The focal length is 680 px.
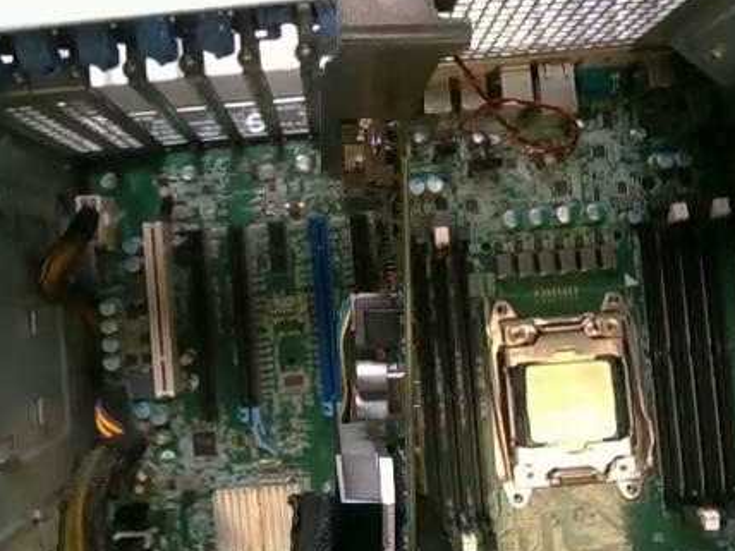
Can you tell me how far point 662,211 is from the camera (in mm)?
351

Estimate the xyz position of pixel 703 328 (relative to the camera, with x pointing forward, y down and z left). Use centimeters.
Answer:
(34.9, 2.6, -16.6)

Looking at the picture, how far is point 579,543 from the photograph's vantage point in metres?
0.35

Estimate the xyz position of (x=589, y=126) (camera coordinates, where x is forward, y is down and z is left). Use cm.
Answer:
(35.2, -7.6, -11.3)

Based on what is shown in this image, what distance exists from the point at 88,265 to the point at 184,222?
5.4cm

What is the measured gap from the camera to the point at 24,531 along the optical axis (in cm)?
25.7

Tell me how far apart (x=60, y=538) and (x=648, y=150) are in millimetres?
325

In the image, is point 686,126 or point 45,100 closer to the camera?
point 45,100

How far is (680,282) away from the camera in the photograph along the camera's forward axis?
0.35 meters

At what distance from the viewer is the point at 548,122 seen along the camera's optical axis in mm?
349

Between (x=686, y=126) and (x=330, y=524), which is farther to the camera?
(x=686, y=126)

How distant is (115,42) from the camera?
0.23 metres

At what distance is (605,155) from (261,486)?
0.790 feet

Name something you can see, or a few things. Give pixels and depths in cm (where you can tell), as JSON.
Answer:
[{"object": "gpu", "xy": [371, 376]}, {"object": "motherboard", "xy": [574, 237], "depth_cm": 34.9}, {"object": "CPU socket", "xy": [574, 402], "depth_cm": 34.1}]

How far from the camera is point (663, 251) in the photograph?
1.145 ft

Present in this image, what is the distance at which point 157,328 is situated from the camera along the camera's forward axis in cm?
32.6

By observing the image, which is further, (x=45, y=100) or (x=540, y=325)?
(x=540, y=325)

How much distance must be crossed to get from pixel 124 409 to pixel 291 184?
0.14m
